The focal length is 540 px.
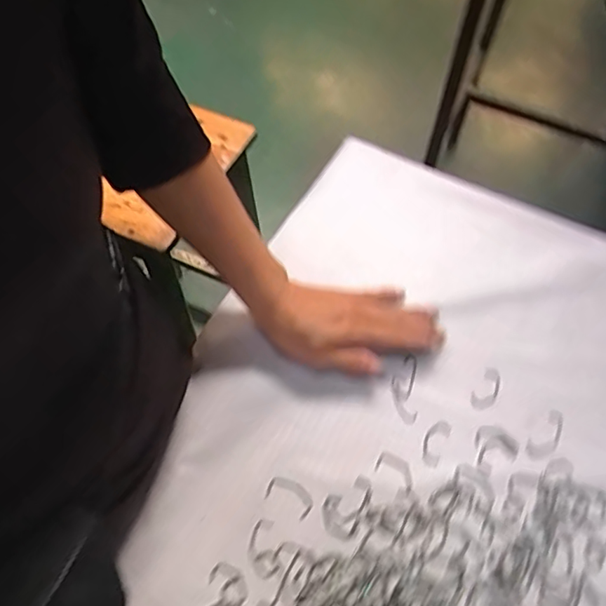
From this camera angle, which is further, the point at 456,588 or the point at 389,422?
the point at 389,422

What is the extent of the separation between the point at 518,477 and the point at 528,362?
103 millimetres

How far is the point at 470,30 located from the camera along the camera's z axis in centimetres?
109.3

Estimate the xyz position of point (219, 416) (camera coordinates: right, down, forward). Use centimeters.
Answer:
(-6.8, 9.3, 44.2)

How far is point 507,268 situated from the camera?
1.805 feet

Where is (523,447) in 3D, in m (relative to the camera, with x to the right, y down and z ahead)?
(0.179, 0.117, 0.440)

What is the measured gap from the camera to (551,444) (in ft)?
1.443

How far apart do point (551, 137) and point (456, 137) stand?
31.5cm

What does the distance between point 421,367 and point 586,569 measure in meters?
0.190

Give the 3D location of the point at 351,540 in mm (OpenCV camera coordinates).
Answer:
(36, 178, 405)

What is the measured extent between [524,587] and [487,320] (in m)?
0.223

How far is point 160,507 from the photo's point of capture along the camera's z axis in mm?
408

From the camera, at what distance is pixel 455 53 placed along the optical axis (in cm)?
114.2

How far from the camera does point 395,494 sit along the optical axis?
421mm

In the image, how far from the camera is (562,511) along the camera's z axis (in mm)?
415

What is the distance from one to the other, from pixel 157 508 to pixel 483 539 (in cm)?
24.6

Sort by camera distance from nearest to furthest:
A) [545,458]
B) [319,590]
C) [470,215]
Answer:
1. [319,590]
2. [545,458]
3. [470,215]

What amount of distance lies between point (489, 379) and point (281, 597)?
244 mm

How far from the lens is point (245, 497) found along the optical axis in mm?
418

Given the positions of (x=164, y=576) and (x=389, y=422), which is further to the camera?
(x=389, y=422)

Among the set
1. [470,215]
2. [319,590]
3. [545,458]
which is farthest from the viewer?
[470,215]

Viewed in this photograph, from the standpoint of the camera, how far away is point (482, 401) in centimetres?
46.0

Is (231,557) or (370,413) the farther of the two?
(370,413)
